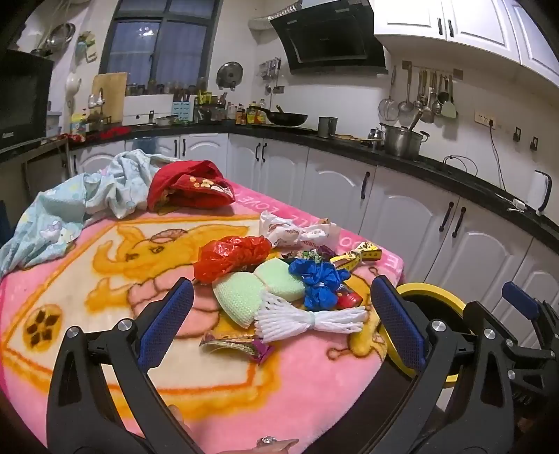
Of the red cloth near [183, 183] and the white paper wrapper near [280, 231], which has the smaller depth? white paper wrapper
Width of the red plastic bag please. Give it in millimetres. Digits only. 49
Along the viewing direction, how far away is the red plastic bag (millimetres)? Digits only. 273
